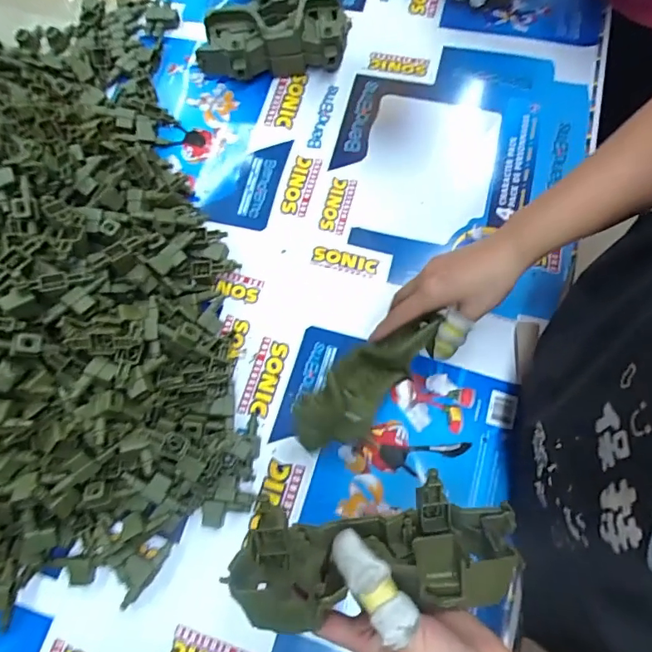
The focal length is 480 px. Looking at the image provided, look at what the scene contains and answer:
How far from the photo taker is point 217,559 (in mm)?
456

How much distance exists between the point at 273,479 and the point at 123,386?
17.1 centimetres

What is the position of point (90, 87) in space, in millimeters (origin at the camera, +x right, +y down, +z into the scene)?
(-299, -303, 603)

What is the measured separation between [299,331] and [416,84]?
1.168ft

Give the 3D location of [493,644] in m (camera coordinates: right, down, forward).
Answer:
(0.098, 0.186, 0.277)

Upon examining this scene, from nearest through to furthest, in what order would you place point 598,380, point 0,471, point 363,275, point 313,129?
point 598,380, point 0,471, point 363,275, point 313,129

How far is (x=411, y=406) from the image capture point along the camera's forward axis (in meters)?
0.48

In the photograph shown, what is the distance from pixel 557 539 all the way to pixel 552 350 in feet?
0.47

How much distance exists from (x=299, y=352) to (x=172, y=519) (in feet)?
0.67

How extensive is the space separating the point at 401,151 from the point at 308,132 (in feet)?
0.39

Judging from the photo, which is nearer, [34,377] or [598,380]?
[598,380]

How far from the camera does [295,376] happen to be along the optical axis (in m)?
0.51

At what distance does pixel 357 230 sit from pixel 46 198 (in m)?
0.32

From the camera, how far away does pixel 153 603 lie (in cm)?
44.6

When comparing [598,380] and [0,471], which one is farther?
[0,471]

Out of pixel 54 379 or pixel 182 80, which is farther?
pixel 182 80

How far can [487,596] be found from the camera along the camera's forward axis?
0.30 meters

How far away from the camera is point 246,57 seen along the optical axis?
1.856 feet

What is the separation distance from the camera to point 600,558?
0.855ft

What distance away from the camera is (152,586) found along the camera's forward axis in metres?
0.45

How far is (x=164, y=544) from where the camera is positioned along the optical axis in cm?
46.2

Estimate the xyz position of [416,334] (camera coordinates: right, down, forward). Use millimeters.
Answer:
(80, 8, 417)

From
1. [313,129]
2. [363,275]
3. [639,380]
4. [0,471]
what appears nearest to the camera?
[639,380]
